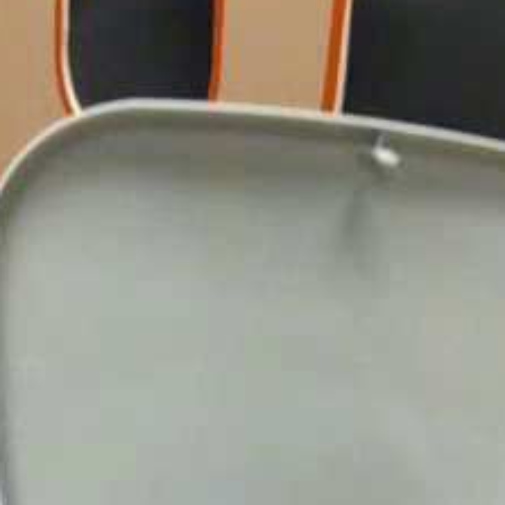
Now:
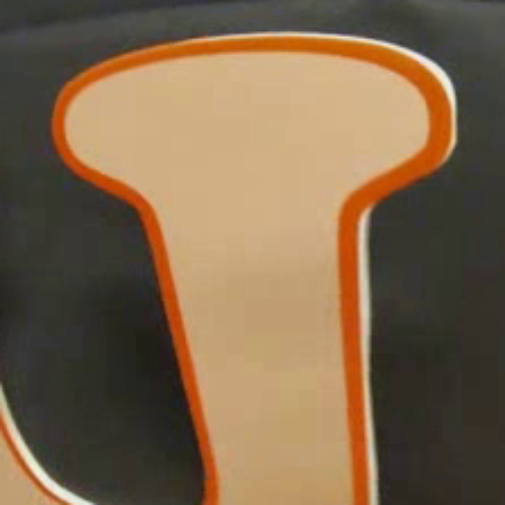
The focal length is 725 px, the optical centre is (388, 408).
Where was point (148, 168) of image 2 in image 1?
out of view
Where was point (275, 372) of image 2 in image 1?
[282, 11]
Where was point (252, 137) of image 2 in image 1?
out of view
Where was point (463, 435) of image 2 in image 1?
[421, 100]
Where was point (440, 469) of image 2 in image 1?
hidden
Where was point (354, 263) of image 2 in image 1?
out of view
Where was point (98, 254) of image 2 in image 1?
out of view
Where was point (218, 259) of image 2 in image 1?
out of view
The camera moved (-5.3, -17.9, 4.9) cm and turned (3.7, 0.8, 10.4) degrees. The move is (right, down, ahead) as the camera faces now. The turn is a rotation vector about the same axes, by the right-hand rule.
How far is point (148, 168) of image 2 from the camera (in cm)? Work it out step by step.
Match in image 1: out of view, so can't triangulate
Estimated depth ≈ 23.5 cm
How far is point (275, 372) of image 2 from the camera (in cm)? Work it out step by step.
Match in image 1: (282, 11)
Lens distortion: too large to triangulate
Estimated depth ≈ 28.1 cm
